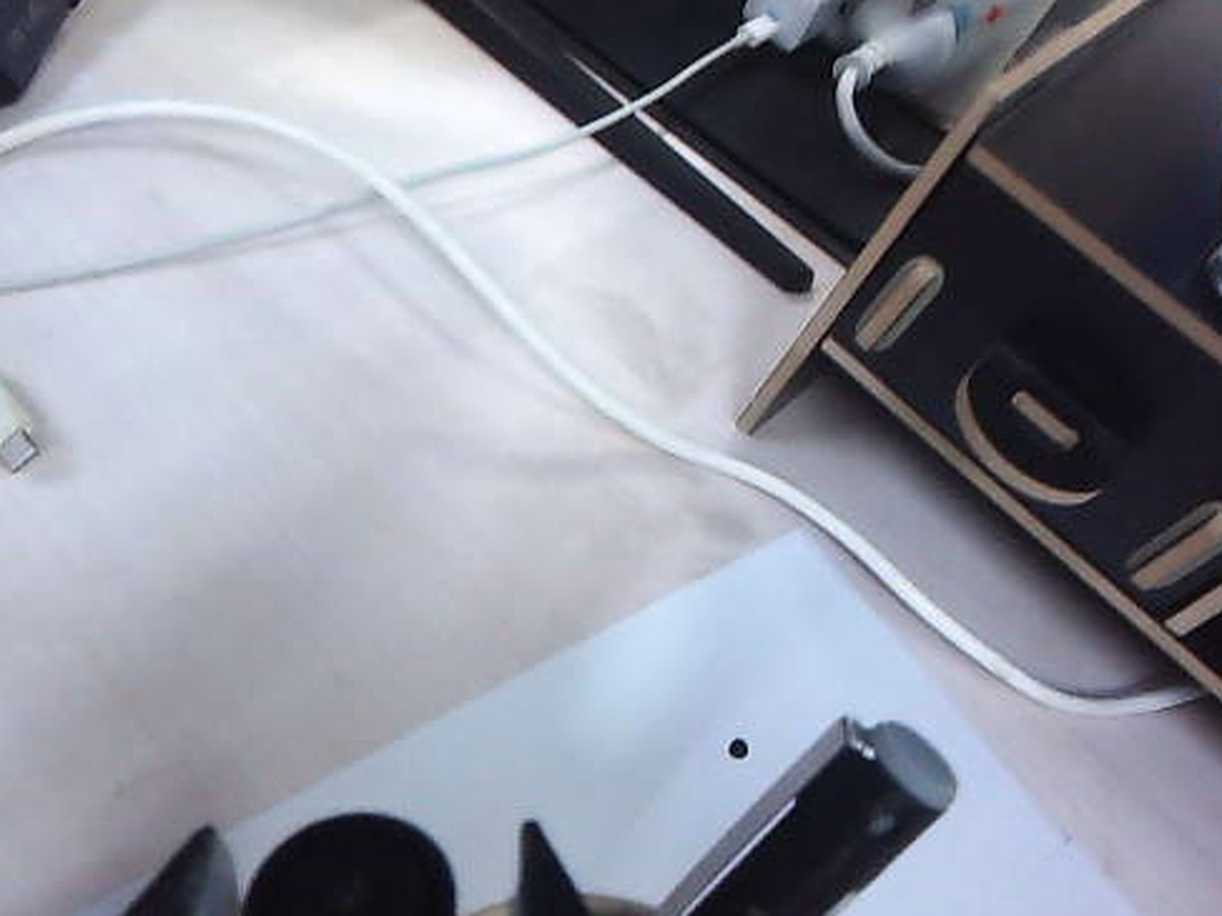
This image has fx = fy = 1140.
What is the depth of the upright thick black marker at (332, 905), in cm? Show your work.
Physical span ≈ 1.8 cm
Opposite edges: (244, 905), (455, 905)
Span in pixels = 455 - 244 = 211 px
Depth = focal length * physical span / span in pixels = 1140 * 1.8 / 211 = 9.7 cm
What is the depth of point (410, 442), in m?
0.294
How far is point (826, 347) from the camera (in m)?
0.292
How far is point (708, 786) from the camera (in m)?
0.257
